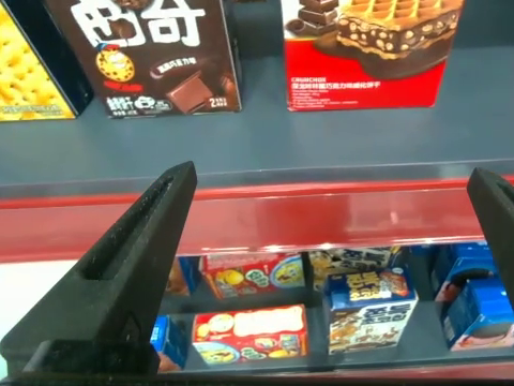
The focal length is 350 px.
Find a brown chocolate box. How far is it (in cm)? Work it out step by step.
Pixel: (150, 54)
Endpoints: (77, 58), (233, 58)
Size in pixels = 233 - 77 = 156 px
True size ~ 9.6 cm
Depth = focal length * true size / size in pixels = 350 * 9.6 / 156 = 21.5 cm
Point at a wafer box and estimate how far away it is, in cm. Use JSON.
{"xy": [366, 48], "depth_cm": 20.5}
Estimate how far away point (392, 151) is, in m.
0.21
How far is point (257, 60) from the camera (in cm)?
28.5
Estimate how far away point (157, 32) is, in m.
0.20
